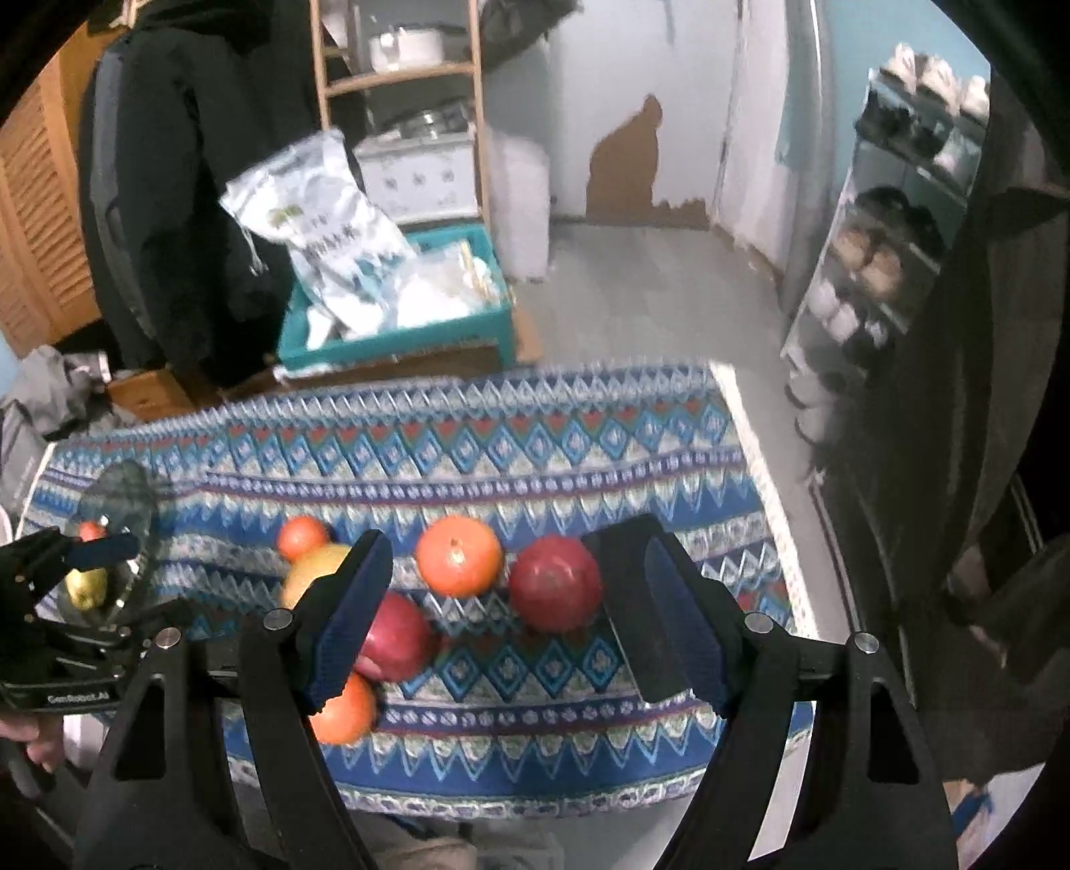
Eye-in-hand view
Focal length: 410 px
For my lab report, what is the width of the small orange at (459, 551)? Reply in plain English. About 6.7 cm across.
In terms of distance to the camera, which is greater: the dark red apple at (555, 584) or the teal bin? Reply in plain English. Farther: the teal bin
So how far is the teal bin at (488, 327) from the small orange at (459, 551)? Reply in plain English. Close to 36.4 cm.
